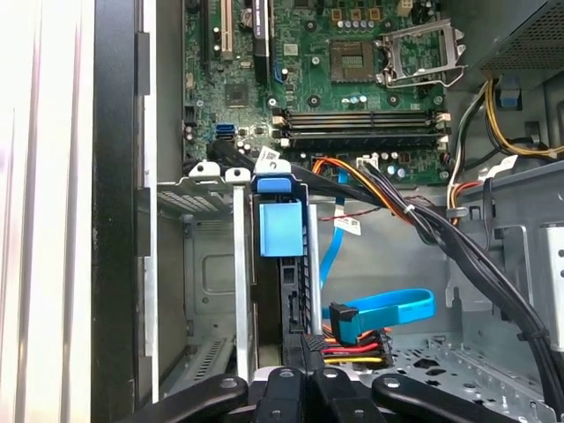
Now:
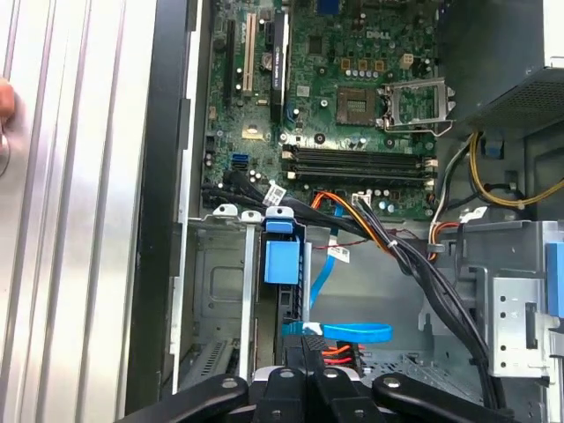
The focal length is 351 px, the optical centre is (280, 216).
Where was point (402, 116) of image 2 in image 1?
[405, 69]
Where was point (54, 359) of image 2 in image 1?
[29, 375]
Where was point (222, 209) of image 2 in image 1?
[200, 168]
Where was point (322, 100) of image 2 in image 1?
[314, 58]
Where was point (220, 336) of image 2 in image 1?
[218, 334]
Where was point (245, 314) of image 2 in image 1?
[240, 298]
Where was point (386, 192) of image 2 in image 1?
[394, 155]
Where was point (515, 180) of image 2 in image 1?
[538, 132]
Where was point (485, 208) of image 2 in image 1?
[515, 157]
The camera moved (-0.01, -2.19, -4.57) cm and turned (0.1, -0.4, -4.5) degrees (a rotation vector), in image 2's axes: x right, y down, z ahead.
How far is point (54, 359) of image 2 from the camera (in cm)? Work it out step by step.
Match in image 1: (29, 375)
Lens distortion: small
With the camera's turn undone = (29, 375) rotated by (-0.1, 0.4, 4.5) degrees = (21, 355)
Disparity in x = 21 - 54 = -33 px
Pixels from centre = 21 - 280 = -259 px
Depth = (focal length * move right - pixels from centre * move ahead) / disparity = (351 * (-0.01) - (-259) * (-4.57)) / (-33) = (-3.51 - 1183.63) / (-33) = -1187.14 / (-33) = 36.0 cm
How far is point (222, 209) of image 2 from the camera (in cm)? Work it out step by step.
Match in image 1: (200, 168)
Lens distortion: small
With the camera's turn undone = (200, 168) rotated by (-0.1, 0.4, 4.5) degrees = (207, 163)
Disparity in y = 163 - 209 = -46 px
Pixels from centre = 163 - 216 = -53 px
Depth = (focal length * move down - pixels from centre * move ahead) / disparity = (351 * (-2.19) - (-53) * (-4.57)) / (-46) = (-768.69 - 242.21) / (-46) = -1010.9 / (-46) = 22.0 cm
